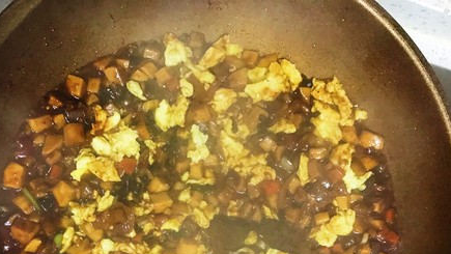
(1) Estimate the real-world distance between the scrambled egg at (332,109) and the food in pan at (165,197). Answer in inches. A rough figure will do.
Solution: 5 inches.
